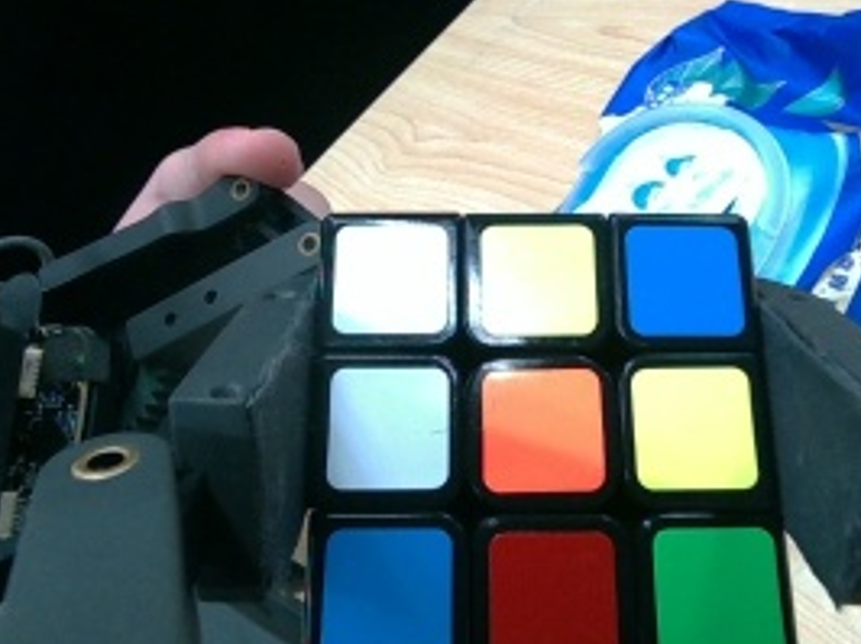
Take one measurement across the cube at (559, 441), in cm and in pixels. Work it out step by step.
Actual span ≈ 5.8 cm
Edges: (315, 441), (768, 441)
Span in pixels = 768 - 315 = 453 px
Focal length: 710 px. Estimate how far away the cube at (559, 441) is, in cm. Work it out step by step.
Distance = focal length · actual span / span in pixels = 710 · 5.8 / 453 = 9.1 cm
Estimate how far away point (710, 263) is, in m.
0.098
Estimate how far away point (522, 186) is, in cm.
34.4
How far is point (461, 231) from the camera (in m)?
0.101
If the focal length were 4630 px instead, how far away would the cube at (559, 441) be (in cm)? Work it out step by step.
Distance = focal length · actual span / span in pixels = 4630 · 5.8 / 453 = 59.3 cm
